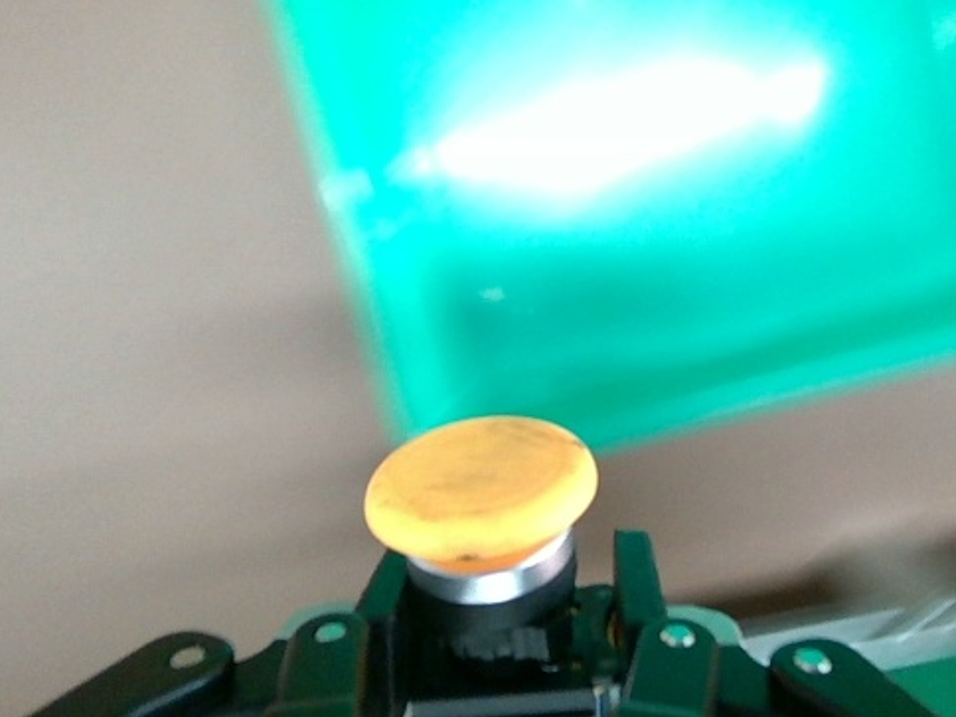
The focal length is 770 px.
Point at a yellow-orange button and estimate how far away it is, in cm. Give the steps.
Location: (486, 490)
Opposite edges: (369, 523), (595, 467)
Size in pixels = √((595 − 369)² + (523 − 467)²) = 233 px
Real size ≈ 4.1 cm
Distance = focal length × real size / size in pixels = 770 × 4.1 / 233 = 13.5 cm
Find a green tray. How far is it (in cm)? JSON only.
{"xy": [702, 117], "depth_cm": 28.1}
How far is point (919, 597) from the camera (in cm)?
25.9
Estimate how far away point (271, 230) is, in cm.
28.6
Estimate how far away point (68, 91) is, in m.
0.280
